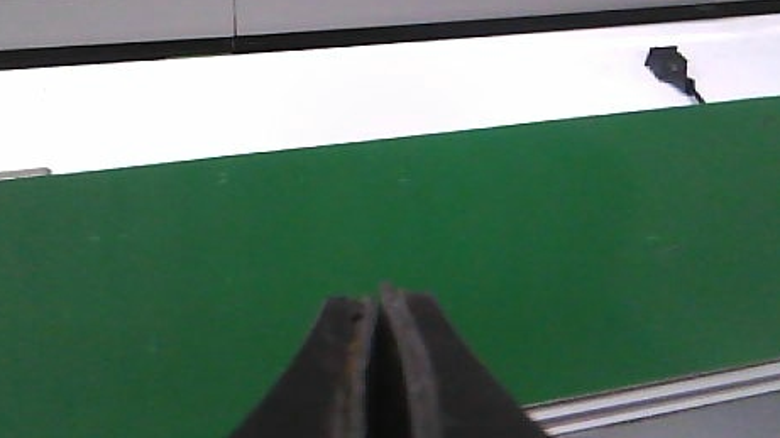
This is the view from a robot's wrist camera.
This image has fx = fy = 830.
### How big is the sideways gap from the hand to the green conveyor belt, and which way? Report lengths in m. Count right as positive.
-0.113

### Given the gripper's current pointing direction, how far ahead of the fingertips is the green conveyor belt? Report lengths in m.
0.169

